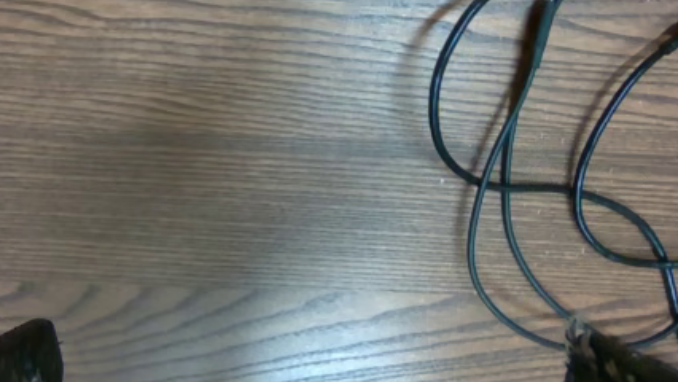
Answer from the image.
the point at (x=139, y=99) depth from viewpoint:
28 cm
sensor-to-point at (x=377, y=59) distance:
28 cm
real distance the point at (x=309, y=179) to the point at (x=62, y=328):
17 cm
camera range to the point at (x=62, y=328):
30 cm
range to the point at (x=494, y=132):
30 cm
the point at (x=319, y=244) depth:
30 cm
